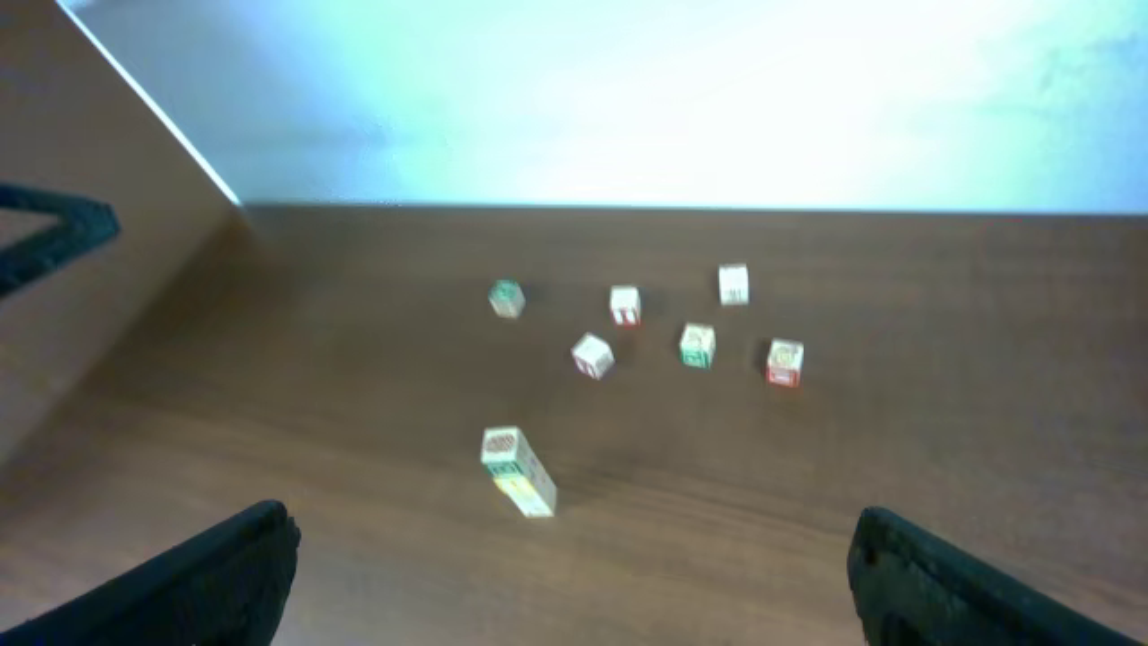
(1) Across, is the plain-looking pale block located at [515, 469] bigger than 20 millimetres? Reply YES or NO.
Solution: YES
